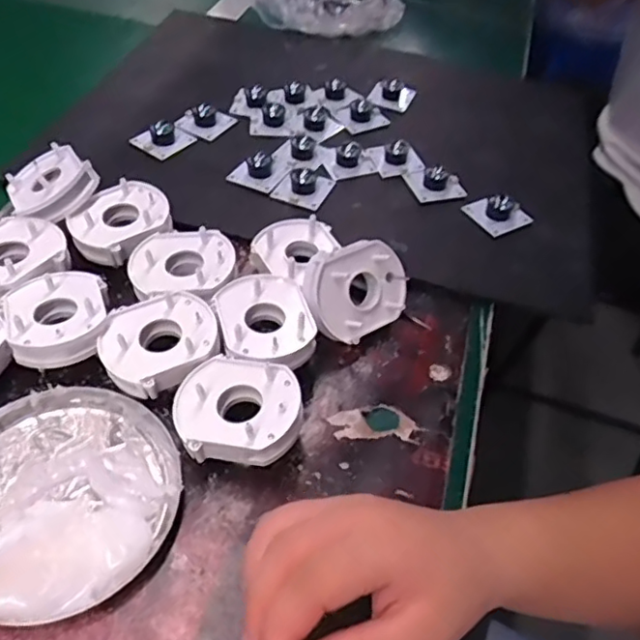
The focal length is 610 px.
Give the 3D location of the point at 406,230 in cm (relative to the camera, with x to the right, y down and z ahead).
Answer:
(7.1, -7.3, 49.8)

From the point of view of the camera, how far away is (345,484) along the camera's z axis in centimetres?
35.3

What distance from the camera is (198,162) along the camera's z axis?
0.53 meters

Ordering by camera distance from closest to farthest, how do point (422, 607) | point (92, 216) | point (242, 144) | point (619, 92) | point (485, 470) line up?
point (422, 607) < point (92, 216) < point (242, 144) < point (619, 92) < point (485, 470)

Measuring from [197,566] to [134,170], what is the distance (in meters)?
0.34

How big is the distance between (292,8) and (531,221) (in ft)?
1.34

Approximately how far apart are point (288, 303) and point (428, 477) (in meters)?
0.14

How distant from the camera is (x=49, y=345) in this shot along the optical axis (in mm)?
358

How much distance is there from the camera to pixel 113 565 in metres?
0.30

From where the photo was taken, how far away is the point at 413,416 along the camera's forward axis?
1.260 ft

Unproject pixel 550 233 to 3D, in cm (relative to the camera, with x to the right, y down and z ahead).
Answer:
(19.1, -7.2, 50.4)

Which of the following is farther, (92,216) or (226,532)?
(92,216)

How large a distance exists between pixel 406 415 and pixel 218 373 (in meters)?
0.12

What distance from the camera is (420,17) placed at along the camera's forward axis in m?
1.02

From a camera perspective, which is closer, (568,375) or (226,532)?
(226,532)

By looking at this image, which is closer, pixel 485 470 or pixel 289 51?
pixel 289 51

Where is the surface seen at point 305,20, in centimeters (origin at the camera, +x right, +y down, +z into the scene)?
(-1.8, -35.0, 70.9)

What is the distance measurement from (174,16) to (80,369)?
20.39 inches

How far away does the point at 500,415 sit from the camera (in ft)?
3.70

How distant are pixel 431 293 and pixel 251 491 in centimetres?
20.2

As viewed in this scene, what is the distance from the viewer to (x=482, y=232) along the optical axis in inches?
19.63

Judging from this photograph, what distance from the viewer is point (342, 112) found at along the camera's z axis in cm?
59.9

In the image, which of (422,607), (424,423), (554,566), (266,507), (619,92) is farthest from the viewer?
(619,92)
